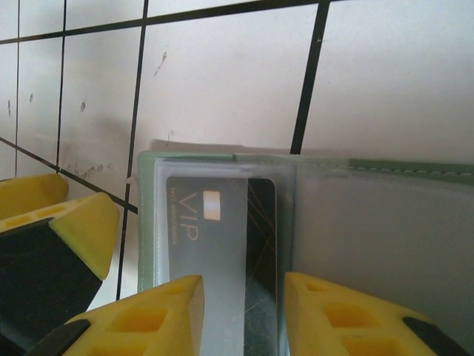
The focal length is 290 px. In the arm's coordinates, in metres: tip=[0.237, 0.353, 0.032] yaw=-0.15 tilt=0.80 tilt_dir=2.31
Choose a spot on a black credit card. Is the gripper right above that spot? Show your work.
Black credit card: pixel (222, 237)
Spot straight below the gripper: (268, 277)
Error right in the picture ≈ -0.019 m
Error up in the picture ≈ 0.013 m
Picture right, in the arm's axes = (cos(yaw), sin(yaw)) = (cos(-0.15), sin(-0.15)) = (0.989, -0.149)
Picture up, in the arm's axes = (-sin(yaw), cos(yaw)) = (0.149, 0.989)
Move = error right * picture right + error up * picture up = -0.019 * (0.989, -0.149) + 0.013 * (0.149, 0.989) = (-0.017, 0.016) m
Target = tip + move = (0.237, 0.353) + (-0.017, 0.016) = (0.220, 0.369) m
Length of the move = sqrt((-0.017)^2 + 0.016^2) = 0.023 m
Lined up (within 0.02 m)? 0.023 >= 0.02, so no
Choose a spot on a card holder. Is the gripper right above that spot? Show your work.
Card holder: pixel (370, 222)
Spot straight below the gripper: (268, 277)
Error right in the picture ≈ 0.033 m
Error up in the picture ≈ 0.021 m
Picture right, in the arm's axes = (cos(yaw), sin(yaw)) = (cos(-0.15), sin(-0.15)) = (0.989, -0.149)
Picture up, in the arm's axes = (-sin(yaw), cos(yaw)) = (0.149, 0.989)
Move = error right * picture right + error up * picture up = 0.033 * (0.989, -0.149) + 0.021 * (0.149, 0.989) = (0.036, 0.016) m
Target = tip + move = (0.237, 0.353) + (0.036, 0.016) = (0.273, 0.369) m
Length of the move = sqrt(0.036^2 + 0.016^2) = 0.039 m
Lined up (within 0.02 m)? 0.039 >= 0.02, so no
